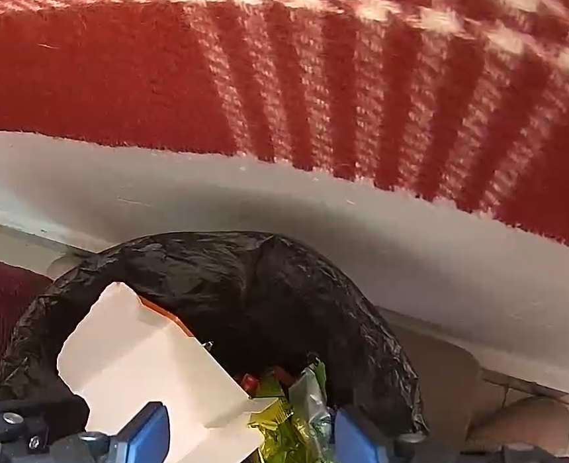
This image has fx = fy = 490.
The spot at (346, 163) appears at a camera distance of 149 mm.
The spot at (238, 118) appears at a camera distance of 143 mm.
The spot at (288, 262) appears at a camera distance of 283 mm.
